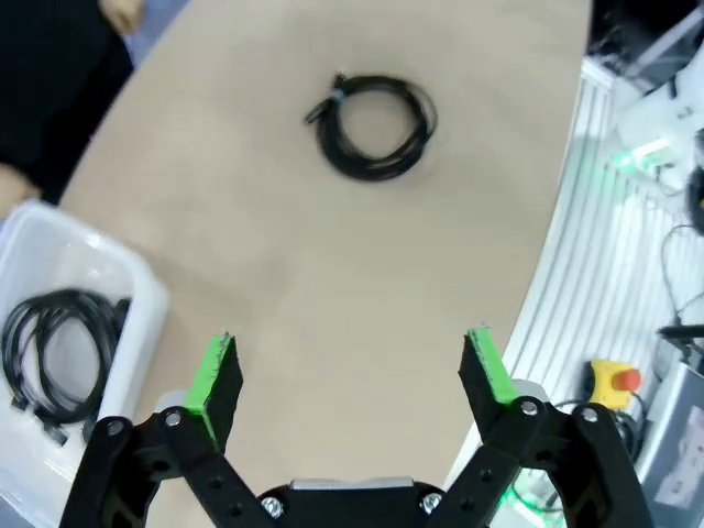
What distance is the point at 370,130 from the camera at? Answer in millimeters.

I'd estimate 466 mm.

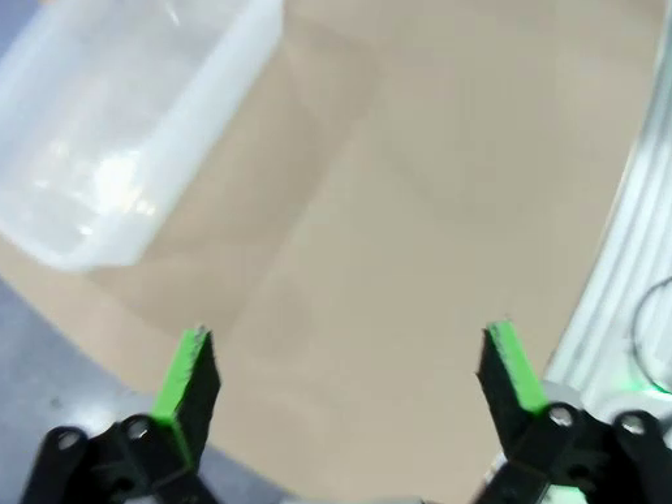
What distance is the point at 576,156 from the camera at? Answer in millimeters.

I'd estimate 428 mm.

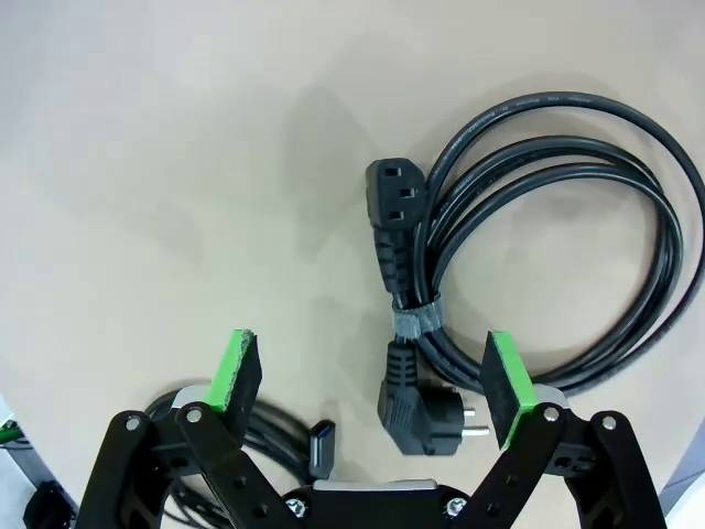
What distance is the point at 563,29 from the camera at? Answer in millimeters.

I'd estimate 124 mm.

